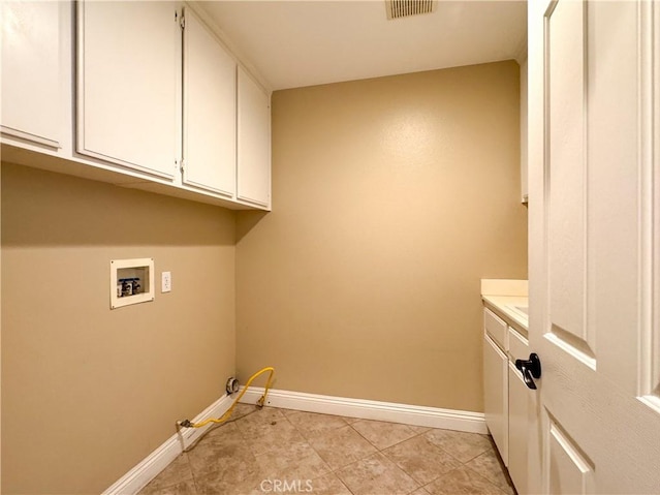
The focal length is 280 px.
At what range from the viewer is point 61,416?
1.14 meters

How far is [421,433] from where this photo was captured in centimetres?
188

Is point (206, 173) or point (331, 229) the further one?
point (331, 229)

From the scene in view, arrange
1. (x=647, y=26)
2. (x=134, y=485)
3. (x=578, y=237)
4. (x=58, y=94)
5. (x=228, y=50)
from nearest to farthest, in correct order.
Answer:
1. (x=647, y=26)
2. (x=578, y=237)
3. (x=58, y=94)
4. (x=134, y=485)
5. (x=228, y=50)

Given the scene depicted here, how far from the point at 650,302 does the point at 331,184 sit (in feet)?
6.28

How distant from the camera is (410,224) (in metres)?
2.03

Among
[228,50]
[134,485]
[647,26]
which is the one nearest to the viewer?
[647,26]

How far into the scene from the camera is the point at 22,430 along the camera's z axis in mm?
1015

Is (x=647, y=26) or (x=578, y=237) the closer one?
(x=647, y=26)

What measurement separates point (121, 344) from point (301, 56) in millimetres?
2004

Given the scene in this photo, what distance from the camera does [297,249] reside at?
7.35 ft

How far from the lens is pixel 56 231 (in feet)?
3.70

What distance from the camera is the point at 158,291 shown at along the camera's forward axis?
1601mm

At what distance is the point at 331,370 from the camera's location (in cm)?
217

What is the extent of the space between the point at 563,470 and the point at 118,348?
174 centimetres

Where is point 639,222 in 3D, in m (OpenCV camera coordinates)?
(0.47, -0.04, 0.43)

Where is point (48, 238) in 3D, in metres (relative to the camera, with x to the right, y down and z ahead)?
(-1.11, -0.04, 1.10)

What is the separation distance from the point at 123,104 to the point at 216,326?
154cm

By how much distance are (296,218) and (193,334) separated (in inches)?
43.5

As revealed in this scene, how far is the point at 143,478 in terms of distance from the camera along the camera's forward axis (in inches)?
56.8

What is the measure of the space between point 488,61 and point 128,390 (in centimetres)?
293

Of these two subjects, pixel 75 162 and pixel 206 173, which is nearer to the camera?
pixel 75 162

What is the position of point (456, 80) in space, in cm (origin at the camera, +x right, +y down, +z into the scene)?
(88, -117, 196)
